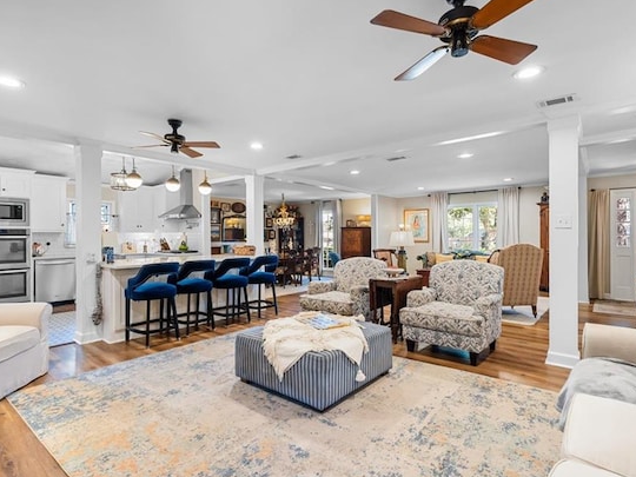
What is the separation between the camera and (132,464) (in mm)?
2005

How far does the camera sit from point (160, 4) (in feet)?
6.25

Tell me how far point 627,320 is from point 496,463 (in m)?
4.73

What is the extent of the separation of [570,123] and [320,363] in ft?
10.5

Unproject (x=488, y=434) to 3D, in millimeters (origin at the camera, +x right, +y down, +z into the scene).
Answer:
(1080, 1238, 2211)

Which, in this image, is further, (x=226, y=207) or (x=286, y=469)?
(x=226, y=207)

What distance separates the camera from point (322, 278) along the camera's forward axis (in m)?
10.9

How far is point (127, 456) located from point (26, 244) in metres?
5.72

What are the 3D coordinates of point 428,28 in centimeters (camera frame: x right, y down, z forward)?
(55, -105, 177)

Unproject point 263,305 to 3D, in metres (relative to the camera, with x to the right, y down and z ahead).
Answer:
(-0.96, 1.19, 6.31)

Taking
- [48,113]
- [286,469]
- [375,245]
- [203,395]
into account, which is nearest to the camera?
[286,469]

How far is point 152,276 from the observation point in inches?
177

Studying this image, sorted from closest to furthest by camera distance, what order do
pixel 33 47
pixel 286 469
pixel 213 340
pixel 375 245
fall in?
pixel 286 469, pixel 33 47, pixel 213 340, pixel 375 245

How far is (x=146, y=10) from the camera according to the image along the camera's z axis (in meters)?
1.96

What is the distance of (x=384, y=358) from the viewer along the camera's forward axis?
10.1 feet

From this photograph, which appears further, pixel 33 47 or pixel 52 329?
pixel 52 329

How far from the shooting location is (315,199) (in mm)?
11616

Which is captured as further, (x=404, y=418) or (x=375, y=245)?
(x=375, y=245)

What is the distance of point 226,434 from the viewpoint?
2284 millimetres

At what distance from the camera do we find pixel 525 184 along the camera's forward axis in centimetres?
815

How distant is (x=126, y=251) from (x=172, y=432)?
6.09m

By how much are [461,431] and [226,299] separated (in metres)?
3.82

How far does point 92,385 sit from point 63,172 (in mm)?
5230
